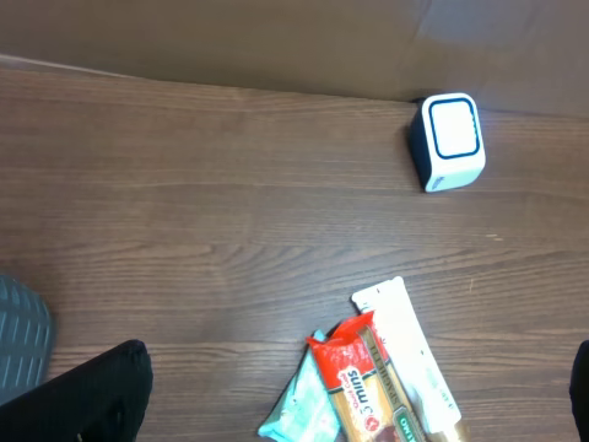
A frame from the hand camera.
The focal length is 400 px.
From the wrist camera view, how far is the orange-ended snack packet from the fingertips (inches)? Reply in plain English. Answer: Measured at the fingertips, my distance to the orange-ended snack packet is 15.4 in.
From the wrist camera view, how far is the grey ribbed bin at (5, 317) from the fingertips (inches)? Reply in plain English. Answer: Measured at the fingertips, my distance to the grey ribbed bin is 16.1 in.
